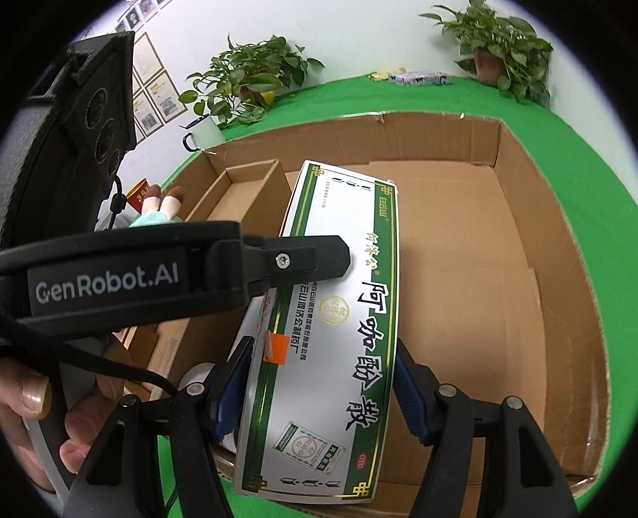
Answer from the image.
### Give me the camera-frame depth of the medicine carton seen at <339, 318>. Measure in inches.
4.2

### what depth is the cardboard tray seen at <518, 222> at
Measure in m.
0.175

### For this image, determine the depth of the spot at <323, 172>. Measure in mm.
145

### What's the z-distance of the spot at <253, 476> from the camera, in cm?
7.2

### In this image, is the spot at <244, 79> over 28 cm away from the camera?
Yes.

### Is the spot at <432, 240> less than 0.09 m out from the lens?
No.

